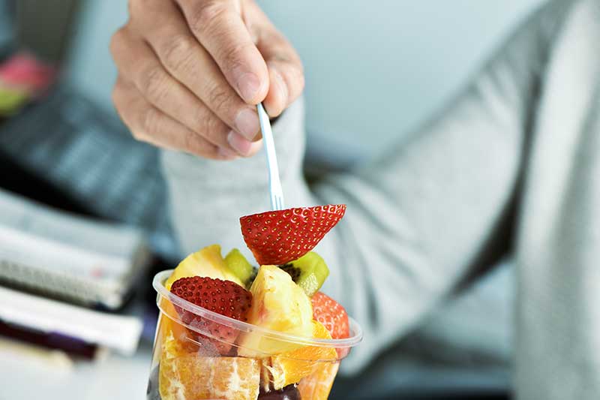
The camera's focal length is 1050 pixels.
> Estimate how far from the lens the kiwi slice at (307,272) is. Measure in m. Format: JSON
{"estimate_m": 0.492}
> Camera-to-sliced strawberry at (288,232) range, in m? Format: JSON
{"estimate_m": 0.481}
> The surface at (201,1) or the yellow fruit piece at (276,313), farther from camera? Format: JSON
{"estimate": "surface at (201,1)"}
